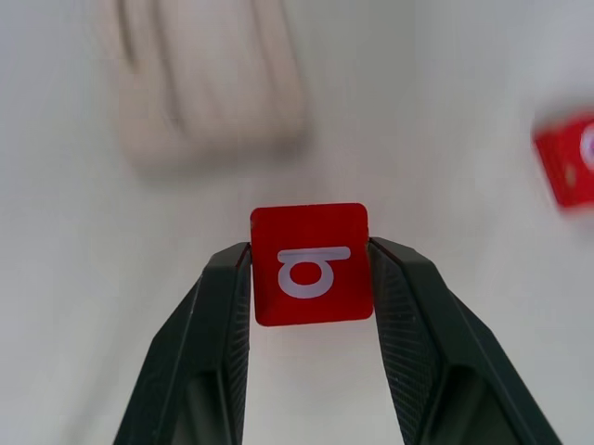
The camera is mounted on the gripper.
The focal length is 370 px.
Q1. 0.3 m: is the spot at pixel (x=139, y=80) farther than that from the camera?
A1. no

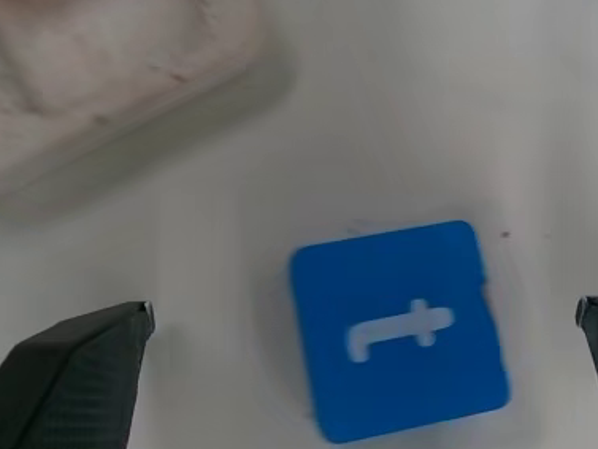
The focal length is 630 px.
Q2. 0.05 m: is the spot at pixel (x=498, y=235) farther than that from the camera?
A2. yes

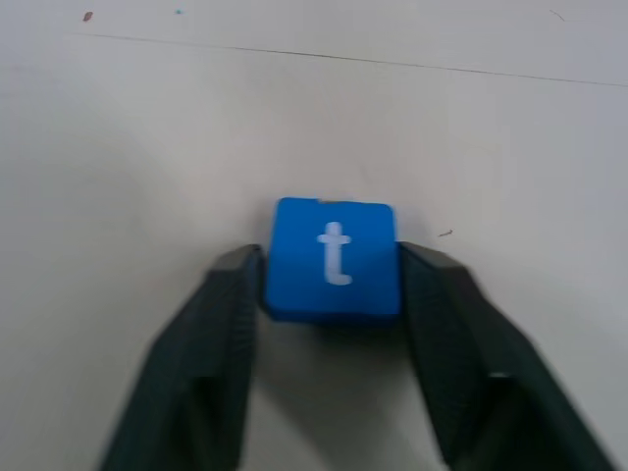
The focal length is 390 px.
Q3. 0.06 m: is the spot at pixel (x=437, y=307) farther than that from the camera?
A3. yes

